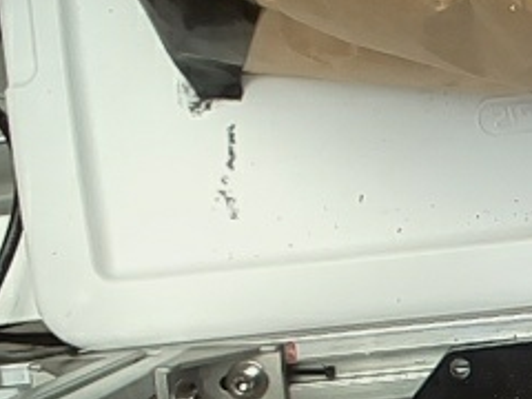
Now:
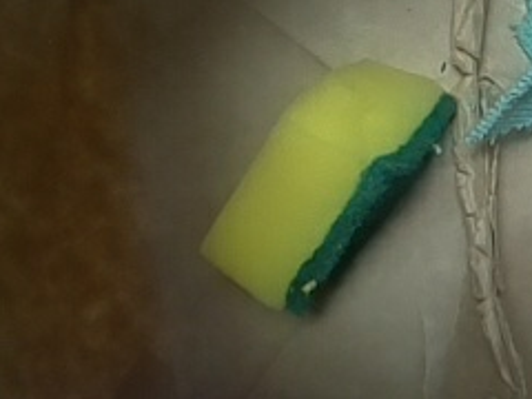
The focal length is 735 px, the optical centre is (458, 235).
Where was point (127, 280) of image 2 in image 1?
out of view
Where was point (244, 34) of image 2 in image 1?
out of view
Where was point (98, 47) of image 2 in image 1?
out of view
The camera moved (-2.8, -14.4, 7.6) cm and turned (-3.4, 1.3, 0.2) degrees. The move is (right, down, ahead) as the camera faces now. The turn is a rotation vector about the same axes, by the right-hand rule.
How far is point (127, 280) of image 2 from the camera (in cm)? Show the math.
In image 1: out of view, so can't triangulate
Estimated depth ≈ 19.3 cm
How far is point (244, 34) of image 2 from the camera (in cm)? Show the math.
In image 1: out of view, so can't triangulate
Estimated depth ≈ 19.0 cm
